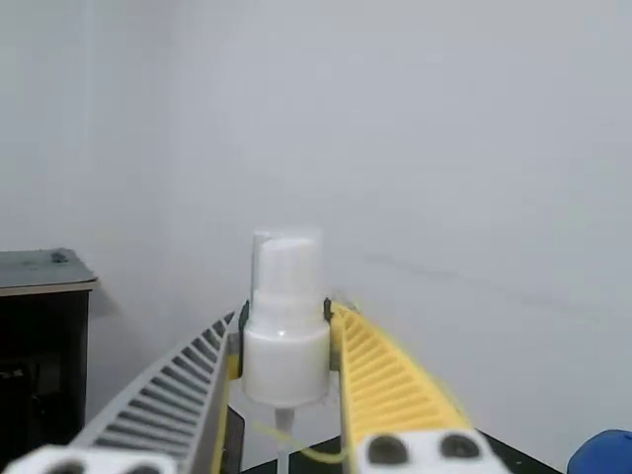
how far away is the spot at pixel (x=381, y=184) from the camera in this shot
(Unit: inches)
34.5 inches
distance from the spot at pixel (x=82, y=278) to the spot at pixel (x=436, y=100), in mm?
1221 millimeters
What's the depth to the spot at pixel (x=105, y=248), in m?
1.552 meters
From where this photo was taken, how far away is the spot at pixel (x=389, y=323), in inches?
35.0 inches
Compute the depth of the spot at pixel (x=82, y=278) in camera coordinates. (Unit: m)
1.454 meters
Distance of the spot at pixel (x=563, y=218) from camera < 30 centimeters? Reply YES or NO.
NO
